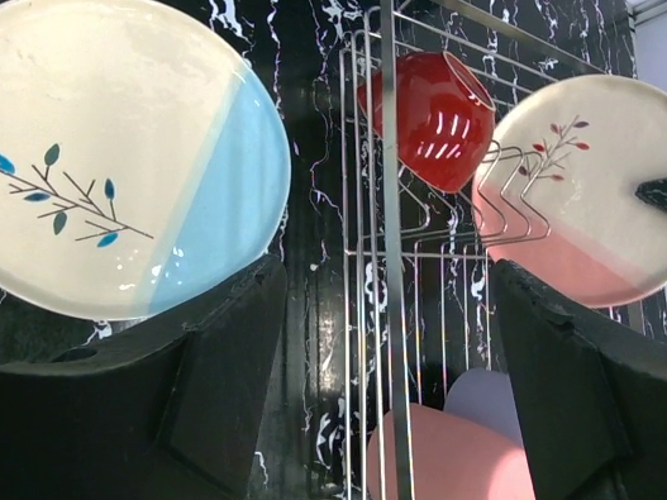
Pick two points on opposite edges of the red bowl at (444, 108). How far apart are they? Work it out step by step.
True size ≈ 10.0 cm
Edges: (445, 52), (445, 191)
Apparent size = 191 - 52 = 139 px
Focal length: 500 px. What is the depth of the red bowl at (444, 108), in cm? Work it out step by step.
Depth = focal length × true size / apparent size = 500 × 10.0 / 139 = 36.0 cm
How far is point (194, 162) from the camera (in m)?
0.332
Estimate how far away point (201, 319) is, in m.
0.091
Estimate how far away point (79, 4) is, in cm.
30.0
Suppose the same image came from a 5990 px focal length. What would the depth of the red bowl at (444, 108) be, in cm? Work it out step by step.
Depth = focal length × true size / apparent size = 5990 × 10.0 / 139 = 430.9 cm
